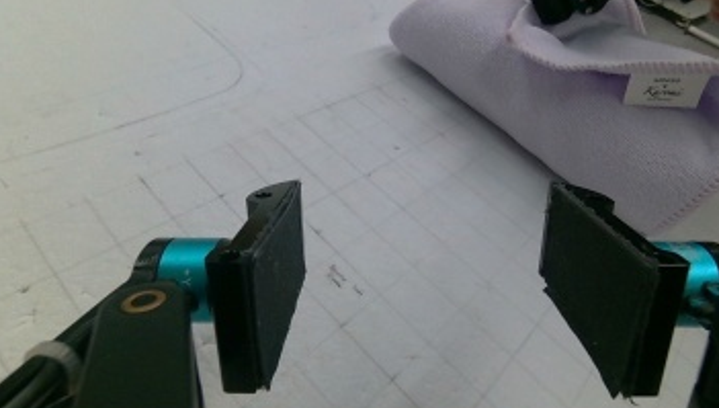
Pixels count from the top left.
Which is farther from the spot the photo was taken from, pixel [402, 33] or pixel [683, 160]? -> Pixel [402, 33].
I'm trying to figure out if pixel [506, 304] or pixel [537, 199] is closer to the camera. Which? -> Pixel [506, 304].
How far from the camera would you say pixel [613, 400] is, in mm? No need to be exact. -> 153 millimeters.
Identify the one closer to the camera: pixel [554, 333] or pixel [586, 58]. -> Pixel [554, 333].
